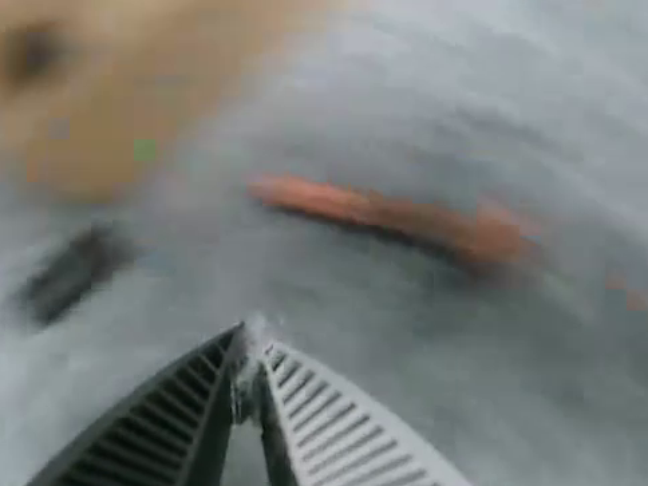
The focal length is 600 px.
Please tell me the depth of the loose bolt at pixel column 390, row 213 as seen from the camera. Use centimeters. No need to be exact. 17
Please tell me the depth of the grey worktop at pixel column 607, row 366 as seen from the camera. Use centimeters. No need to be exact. 14
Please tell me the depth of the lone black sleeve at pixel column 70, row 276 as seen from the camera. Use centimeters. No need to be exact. 21
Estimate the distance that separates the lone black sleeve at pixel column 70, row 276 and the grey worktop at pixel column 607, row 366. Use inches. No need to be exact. 6
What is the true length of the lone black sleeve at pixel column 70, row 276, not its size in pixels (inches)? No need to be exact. 2
